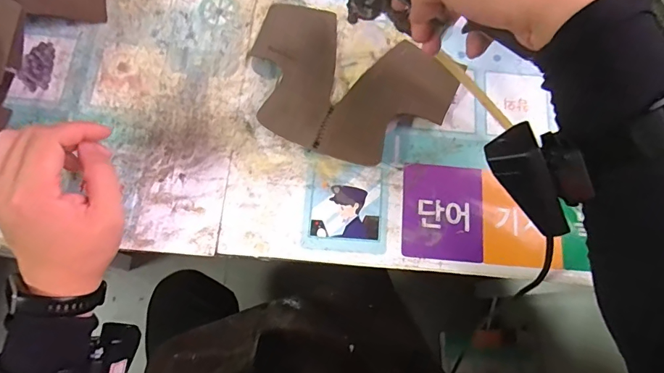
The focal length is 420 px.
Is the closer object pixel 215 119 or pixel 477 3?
pixel 477 3

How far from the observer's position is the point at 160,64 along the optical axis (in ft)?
1.34

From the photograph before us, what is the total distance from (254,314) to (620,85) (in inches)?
22.47

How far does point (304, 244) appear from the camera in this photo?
355 mm

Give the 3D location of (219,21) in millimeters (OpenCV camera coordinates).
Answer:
(-111, -163, 423)

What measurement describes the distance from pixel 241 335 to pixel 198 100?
37.7 centimetres

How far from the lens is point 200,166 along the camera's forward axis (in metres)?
0.38

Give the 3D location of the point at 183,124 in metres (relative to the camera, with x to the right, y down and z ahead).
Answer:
(-0.136, -0.056, 0.389)

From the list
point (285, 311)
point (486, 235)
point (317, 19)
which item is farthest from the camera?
point (285, 311)

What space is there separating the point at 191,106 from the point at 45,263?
17.4 centimetres

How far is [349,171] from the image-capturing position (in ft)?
1.23

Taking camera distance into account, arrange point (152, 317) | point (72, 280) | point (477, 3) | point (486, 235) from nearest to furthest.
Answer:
point (477, 3)
point (72, 280)
point (486, 235)
point (152, 317)

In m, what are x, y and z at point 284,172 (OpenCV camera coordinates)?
(-0.042, -0.013, 0.376)

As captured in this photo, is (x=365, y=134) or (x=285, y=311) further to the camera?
(x=285, y=311)

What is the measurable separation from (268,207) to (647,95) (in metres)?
0.27

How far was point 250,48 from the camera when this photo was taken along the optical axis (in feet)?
1.36

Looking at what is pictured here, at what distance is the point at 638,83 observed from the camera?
0.20m

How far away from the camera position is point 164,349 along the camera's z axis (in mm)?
623

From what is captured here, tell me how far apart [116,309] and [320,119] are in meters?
0.96

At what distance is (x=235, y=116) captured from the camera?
0.39 m

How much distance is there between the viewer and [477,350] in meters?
1.00

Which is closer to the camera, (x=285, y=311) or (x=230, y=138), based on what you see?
(x=230, y=138)

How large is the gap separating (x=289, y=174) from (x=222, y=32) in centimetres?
16.4
